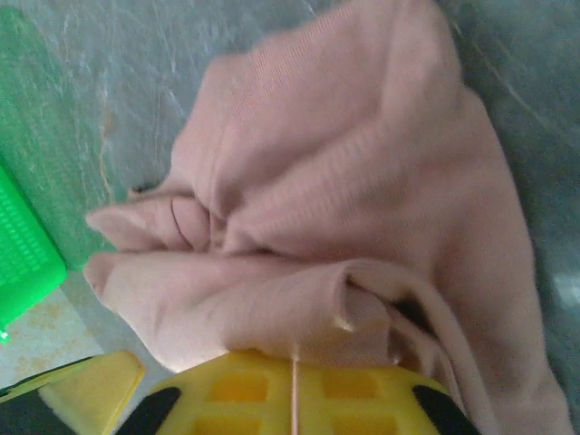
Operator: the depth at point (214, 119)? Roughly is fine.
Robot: 5in.
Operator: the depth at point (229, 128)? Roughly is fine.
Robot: 4in.
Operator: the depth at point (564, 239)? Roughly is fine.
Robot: 3in.
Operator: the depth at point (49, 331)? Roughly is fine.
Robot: 25in.
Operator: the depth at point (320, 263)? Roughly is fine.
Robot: 4in.
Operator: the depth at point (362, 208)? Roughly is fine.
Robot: 3in.
